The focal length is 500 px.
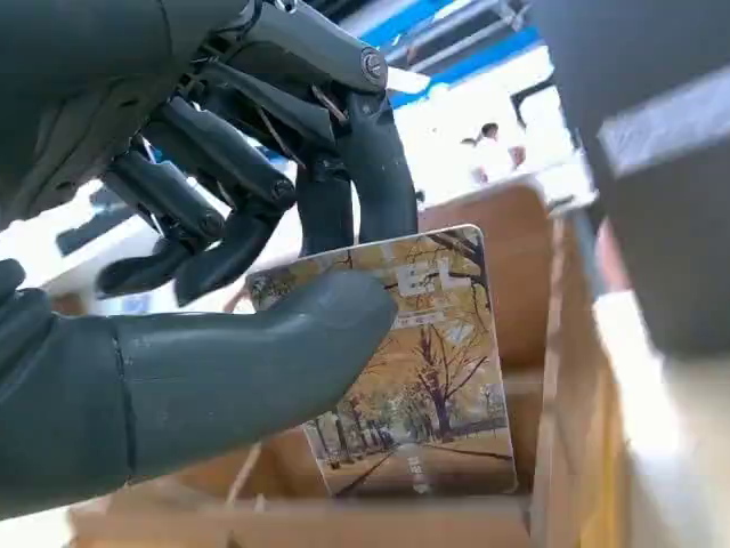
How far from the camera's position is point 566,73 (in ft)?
0.929

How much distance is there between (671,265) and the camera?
30.2 centimetres

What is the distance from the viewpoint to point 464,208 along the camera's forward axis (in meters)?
0.256

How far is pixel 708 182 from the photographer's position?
0.275m

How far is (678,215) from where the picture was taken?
289mm

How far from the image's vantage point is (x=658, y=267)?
0.306m

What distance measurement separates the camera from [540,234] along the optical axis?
23.7 centimetres
